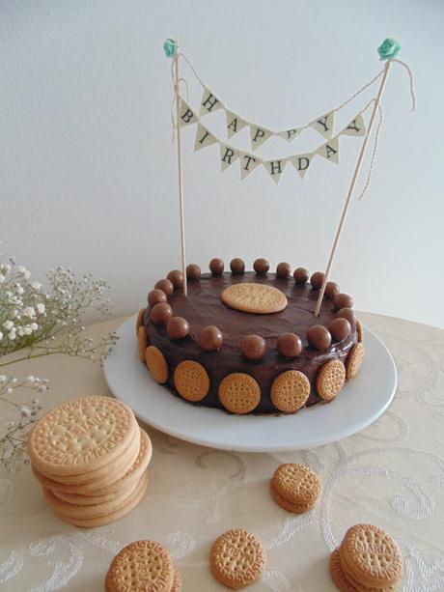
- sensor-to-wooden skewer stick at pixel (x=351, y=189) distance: 560 mm
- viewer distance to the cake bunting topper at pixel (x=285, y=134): 568 mm
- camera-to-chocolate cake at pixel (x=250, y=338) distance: 535 mm
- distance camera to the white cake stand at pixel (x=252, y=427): 533 mm
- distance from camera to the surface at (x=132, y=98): 674 mm
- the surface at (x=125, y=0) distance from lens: 638 mm
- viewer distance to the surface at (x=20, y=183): 666 mm
